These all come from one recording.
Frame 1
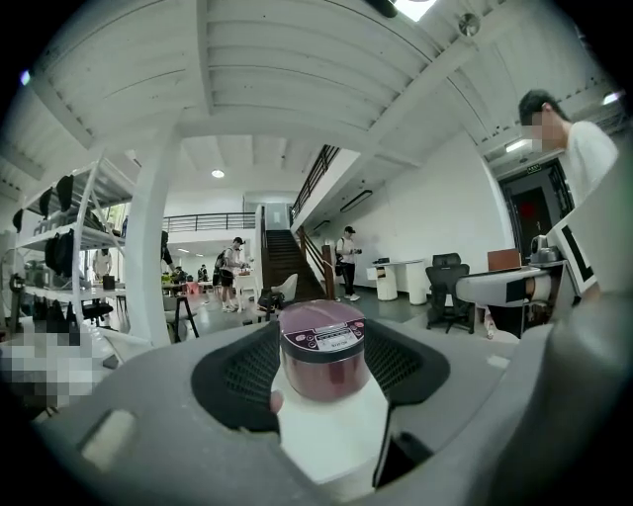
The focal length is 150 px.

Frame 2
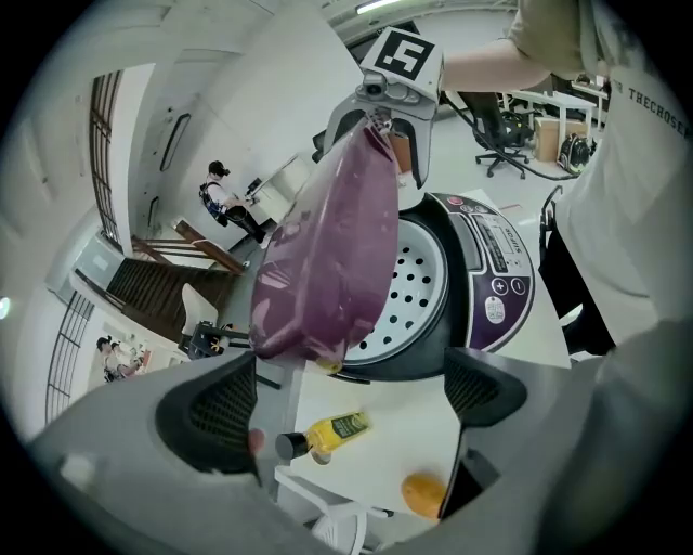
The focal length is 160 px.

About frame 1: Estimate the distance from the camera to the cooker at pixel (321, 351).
In camera coordinates, the cooker at pixel (321, 351) has a depth of 0.26 m.

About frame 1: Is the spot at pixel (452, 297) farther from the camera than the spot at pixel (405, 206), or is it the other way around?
Ranking the spot at pixel (452, 297) and the spot at pixel (405, 206) by depth, the farther comes out as the spot at pixel (405, 206).

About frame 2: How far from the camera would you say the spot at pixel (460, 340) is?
Relative to the camera, the spot at pixel (460, 340) sits at a depth of 0.11 m.

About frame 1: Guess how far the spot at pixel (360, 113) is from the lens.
The range from the camera to the spot at pixel (360, 113) is 1.39 m.

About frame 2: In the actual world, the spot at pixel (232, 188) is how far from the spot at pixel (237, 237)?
Going straight from the spot at pixel (232, 188) to the spot at pixel (237, 237) covers 1.31 m.

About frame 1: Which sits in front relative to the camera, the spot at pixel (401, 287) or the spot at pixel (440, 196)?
Out of the spot at pixel (401, 287) and the spot at pixel (440, 196), closest to the camera is the spot at pixel (440, 196).

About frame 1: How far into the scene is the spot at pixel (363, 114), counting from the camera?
The estimated depth of the spot at pixel (363, 114) from the camera is 1.40 m.

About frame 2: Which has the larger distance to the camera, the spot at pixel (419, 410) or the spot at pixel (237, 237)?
Between the spot at pixel (419, 410) and the spot at pixel (237, 237), the more distant from the lens is the spot at pixel (237, 237).

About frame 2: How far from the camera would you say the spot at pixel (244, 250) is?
The z-distance from the camera to the spot at pixel (244, 250) is 3.09 m.

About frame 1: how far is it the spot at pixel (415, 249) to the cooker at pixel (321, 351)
As the crow flies, the spot at pixel (415, 249) to the cooker at pixel (321, 351) is 2.85 m.

